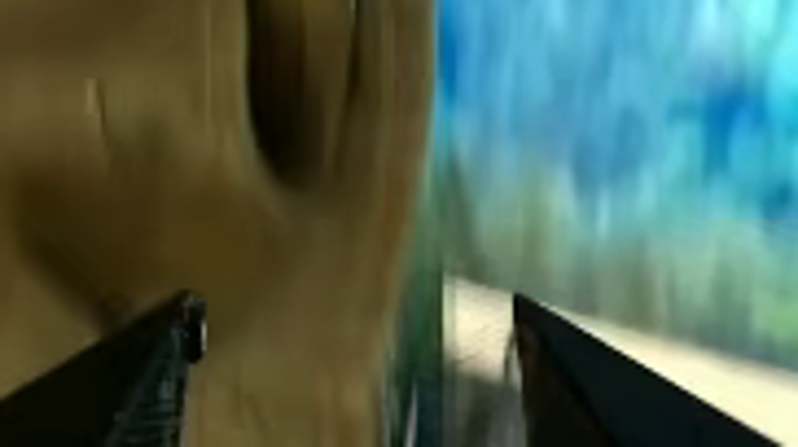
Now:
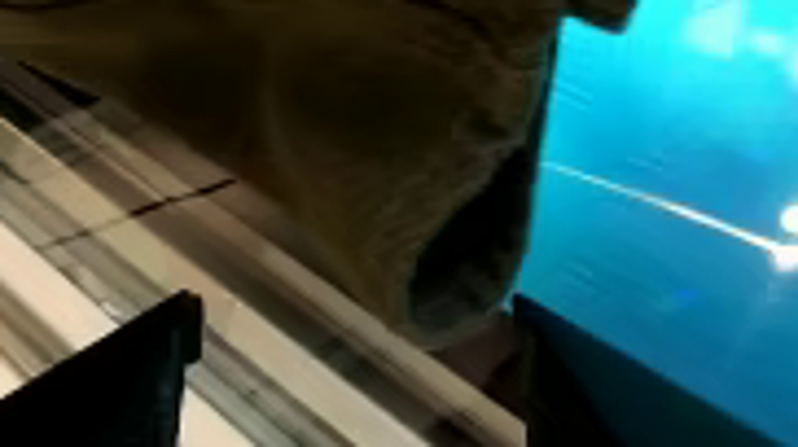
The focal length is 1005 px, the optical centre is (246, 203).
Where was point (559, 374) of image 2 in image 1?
on the gripper
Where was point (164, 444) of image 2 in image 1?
on the gripper
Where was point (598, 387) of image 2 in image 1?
on the gripper
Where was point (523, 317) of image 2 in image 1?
on the gripper
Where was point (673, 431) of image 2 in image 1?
on the gripper
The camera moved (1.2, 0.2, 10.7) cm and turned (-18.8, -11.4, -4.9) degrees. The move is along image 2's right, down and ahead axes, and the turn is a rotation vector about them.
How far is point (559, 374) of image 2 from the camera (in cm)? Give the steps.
Same point in image 1: it moves with the camera, so can't triangulate
Depth ≈ 13.8 cm
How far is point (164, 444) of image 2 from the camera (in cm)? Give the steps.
Same point in image 1: it moves with the camera, so can't triangulate
Depth ≈ 15.0 cm
